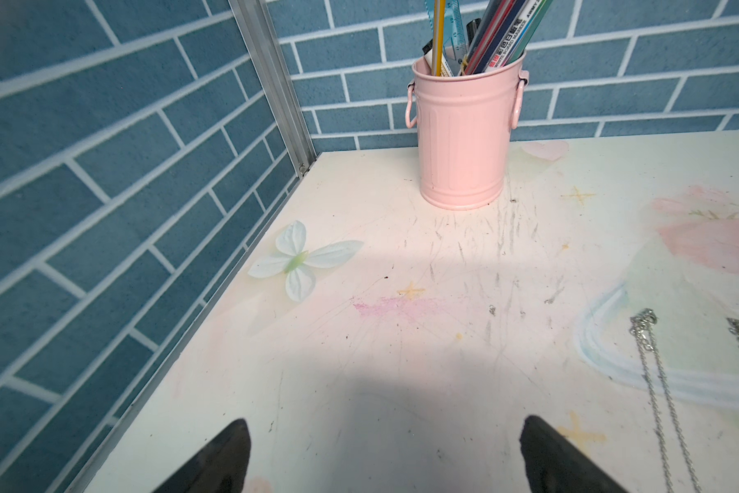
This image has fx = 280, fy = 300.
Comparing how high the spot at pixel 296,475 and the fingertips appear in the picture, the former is lower.
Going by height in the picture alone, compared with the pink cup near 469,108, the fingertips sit lower.
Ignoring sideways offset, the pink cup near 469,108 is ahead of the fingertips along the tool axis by 18.9cm.
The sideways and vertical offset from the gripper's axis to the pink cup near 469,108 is 6.8cm to the right and 9.2cm up.
